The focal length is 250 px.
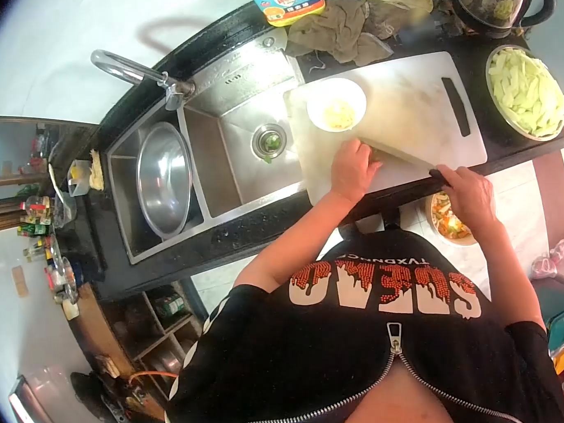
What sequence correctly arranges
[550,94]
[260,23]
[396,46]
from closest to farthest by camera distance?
[550,94], [396,46], [260,23]

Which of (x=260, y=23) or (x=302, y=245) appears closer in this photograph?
(x=302, y=245)

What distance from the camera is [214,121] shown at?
810 millimetres

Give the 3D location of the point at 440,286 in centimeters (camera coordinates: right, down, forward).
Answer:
(16.4, 8.0, 22.1)

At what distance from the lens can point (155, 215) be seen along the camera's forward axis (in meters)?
0.84

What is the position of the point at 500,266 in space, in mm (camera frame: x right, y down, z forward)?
(325, 84, 271)

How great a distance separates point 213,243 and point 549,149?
0.89 meters

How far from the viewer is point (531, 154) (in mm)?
352

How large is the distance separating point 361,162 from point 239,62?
0.44 m

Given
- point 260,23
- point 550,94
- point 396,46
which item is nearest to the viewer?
point 550,94

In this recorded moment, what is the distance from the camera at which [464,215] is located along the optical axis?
32.9cm

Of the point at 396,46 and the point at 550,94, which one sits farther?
the point at 396,46

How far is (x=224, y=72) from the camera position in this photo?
0.60m

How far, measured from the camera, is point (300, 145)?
0.53 metres

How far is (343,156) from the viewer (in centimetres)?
44.7

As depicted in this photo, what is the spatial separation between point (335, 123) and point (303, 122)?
8.1cm

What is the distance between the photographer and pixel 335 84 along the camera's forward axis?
1.488 feet

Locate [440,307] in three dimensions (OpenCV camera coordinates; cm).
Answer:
(15.1, 9.6, 20.0)

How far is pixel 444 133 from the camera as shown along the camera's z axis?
0.42 metres

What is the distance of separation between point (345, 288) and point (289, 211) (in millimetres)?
340

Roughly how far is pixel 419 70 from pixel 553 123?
327mm

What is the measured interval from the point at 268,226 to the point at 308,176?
0.488 feet

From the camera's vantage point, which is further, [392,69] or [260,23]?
[260,23]
